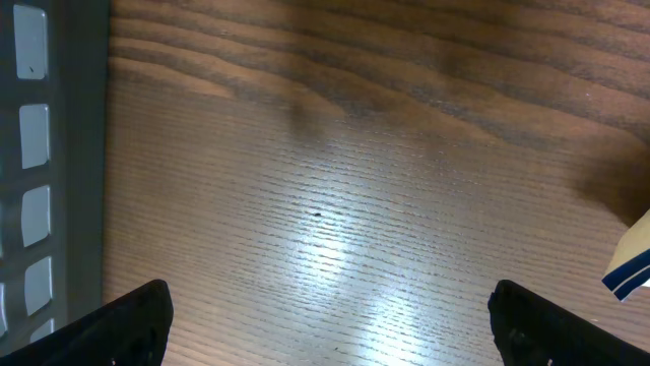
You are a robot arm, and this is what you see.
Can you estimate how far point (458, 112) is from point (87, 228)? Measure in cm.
About 21.0 cm, straight-line.
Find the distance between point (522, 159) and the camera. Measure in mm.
160 mm, roughly.
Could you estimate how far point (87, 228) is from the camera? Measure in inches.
Around 7.3 in.
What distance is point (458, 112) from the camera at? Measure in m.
Somewhere near 0.160 m.
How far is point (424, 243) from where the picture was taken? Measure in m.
0.178 m, roughly.
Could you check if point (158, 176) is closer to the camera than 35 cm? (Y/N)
Y
